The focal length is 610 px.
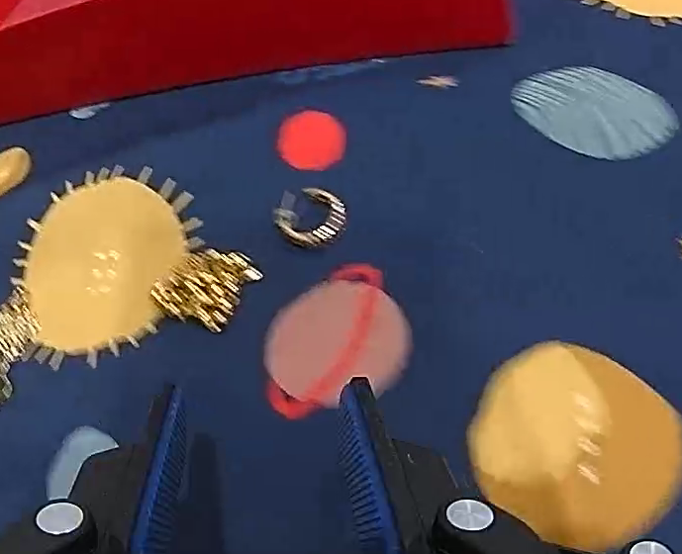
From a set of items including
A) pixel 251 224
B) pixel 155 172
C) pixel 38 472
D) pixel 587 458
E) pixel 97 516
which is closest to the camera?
pixel 97 516

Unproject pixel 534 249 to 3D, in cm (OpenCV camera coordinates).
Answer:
(5.0, -0.7, 15.2)

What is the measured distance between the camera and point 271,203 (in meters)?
0.18

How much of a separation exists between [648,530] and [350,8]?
17.5cm

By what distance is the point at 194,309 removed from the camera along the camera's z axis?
0.543ft

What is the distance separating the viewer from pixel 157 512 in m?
0.08

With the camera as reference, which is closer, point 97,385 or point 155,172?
point 97,385

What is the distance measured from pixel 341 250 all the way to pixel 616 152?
85 mm

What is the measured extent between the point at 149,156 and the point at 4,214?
60mm

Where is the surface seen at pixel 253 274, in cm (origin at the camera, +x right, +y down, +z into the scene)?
(-2.4, -0.1, 16.9)

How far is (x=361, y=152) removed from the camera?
18.0cm

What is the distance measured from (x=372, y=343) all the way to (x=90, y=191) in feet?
0.37

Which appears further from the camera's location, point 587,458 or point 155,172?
point 155,172

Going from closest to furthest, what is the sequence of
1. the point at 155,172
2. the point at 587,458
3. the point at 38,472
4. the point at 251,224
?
the point at 587,458, the point at 38,472, the point at 251,224, the point at 155,172

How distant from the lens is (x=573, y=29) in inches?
7.83

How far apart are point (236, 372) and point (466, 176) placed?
0.270ft

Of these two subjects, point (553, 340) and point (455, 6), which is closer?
point (553, 340)

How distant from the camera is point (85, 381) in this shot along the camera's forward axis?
160mm

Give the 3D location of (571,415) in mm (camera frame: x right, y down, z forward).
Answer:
(51, 30, 126)

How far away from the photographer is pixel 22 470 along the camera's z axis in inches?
5.74

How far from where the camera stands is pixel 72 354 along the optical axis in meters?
0.17

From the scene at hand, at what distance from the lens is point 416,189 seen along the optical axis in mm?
170

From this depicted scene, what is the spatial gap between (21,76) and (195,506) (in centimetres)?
19.8
